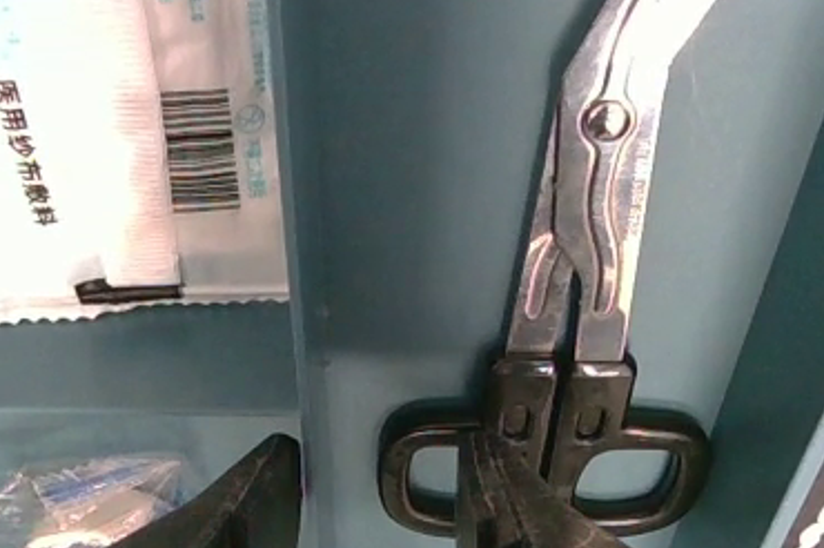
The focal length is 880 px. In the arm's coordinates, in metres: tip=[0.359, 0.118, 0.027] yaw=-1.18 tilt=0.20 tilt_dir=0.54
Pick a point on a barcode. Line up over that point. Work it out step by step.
Barcode: at (197, 123)
Spot straight below the gripper: (380, 399)
Error right in the picture ≈ -0.023 m
Error up in the picture ≈ 0.056 m
Picture right, in the arm's axes = (cos(yaw), sin(yaw)) = (cos(-1.18), sin(-1.18)) = (0.381, -0.925)
Picture up, in the arm's axes = (-sin(yaw), cos(yaw)) = (0.925, 0.381)
Move = error right × picture right + error up × picture up = -0.023 × (0.381, -0.925) + 0.056 × (0.925, 0.381) = (0.043, 0.043) m
Goal = tip + move = (0.359, 0.118) + (0.043, 0.043) = (0.402, 0.161) m
Length of the move = √(0.043² + 0.043²) = 0.061 m
Lined up before moving (within 0.02 m)? 0.061 ≥ 0.02, so no
